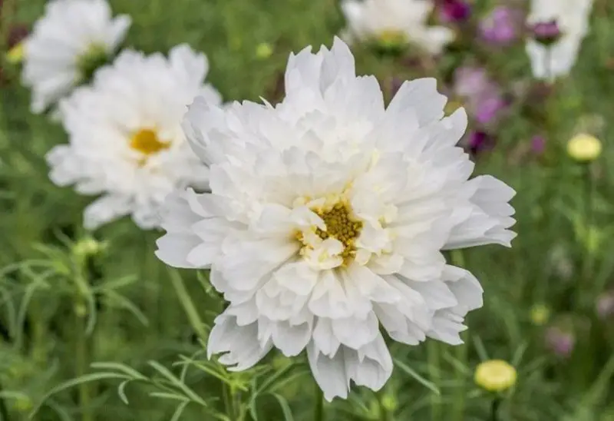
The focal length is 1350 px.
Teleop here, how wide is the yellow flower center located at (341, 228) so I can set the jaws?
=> About 1.1 cm.
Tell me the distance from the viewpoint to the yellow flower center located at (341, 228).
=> About 27.5 cm.
